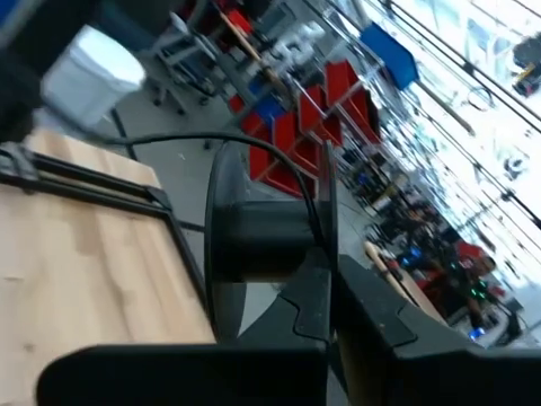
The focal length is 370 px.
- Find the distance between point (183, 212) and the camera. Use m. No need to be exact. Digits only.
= 2.6
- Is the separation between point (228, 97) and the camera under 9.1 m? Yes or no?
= Yes.
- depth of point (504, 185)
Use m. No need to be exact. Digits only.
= 3.9
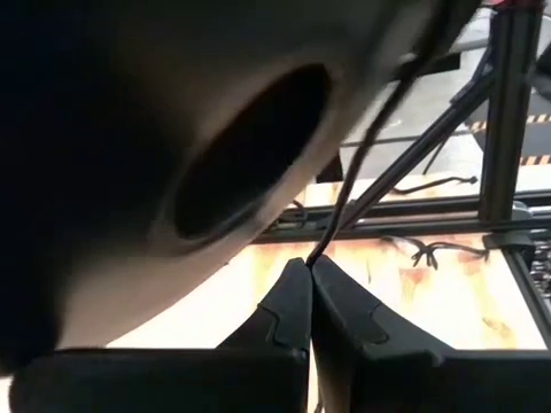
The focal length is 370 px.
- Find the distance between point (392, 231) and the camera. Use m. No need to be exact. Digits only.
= 0.6
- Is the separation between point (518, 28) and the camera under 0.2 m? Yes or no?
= No.
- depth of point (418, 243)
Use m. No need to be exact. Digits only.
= 0.5
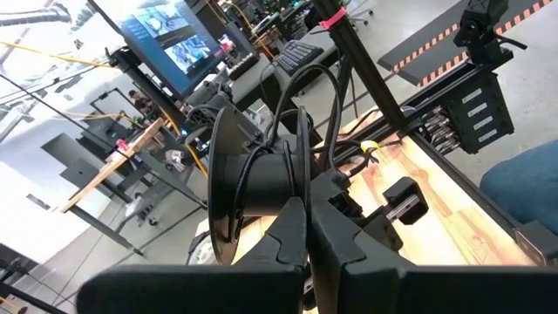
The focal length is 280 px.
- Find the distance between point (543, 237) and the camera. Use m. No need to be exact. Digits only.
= 0.3
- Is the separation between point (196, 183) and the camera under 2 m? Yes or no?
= No.
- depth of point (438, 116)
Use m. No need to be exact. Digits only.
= 0.7
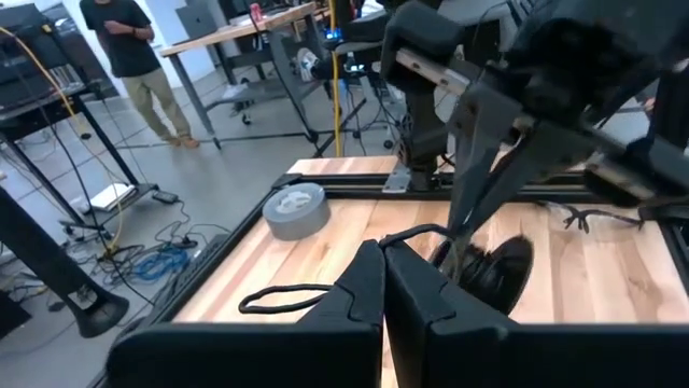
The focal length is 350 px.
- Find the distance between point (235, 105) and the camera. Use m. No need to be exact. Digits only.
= 4.2
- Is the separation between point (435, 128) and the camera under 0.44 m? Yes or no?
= No.
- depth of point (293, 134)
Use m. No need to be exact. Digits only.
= 3.2
